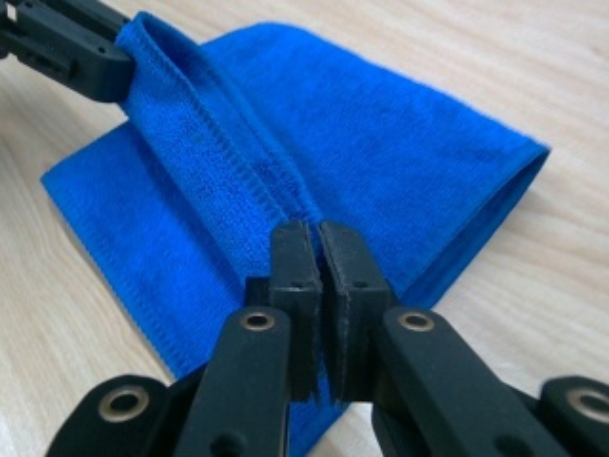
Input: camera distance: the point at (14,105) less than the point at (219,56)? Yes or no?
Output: no
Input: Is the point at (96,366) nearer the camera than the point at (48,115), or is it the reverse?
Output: point at (96,366)
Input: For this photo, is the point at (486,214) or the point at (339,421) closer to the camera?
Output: point at (339,421)
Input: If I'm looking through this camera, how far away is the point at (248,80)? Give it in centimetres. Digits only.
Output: 19.3
